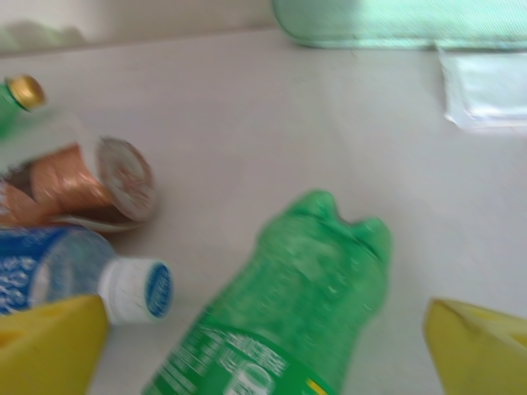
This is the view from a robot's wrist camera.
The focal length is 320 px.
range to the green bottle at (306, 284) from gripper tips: 2.6 cm.
